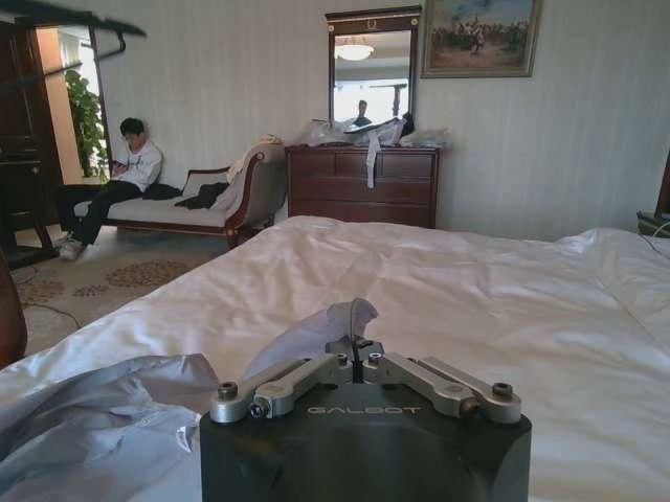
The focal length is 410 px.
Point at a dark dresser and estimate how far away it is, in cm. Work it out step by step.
Position in the image: (327, 175)
Edges: (289, 182), (436, 188)
Apparent size = √((436 − 289)² + (188 − 182)²) = 147 px
Real size ≈ 113.9 cm
Depth = focal length × real size / apparent size = 410 × 113.9 / 147 = 317.7 cm
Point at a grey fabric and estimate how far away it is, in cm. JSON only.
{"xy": [103, 434], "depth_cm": 41.7}
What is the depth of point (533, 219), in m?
3.289
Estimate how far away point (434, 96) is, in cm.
325.9
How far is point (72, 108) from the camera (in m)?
4.523
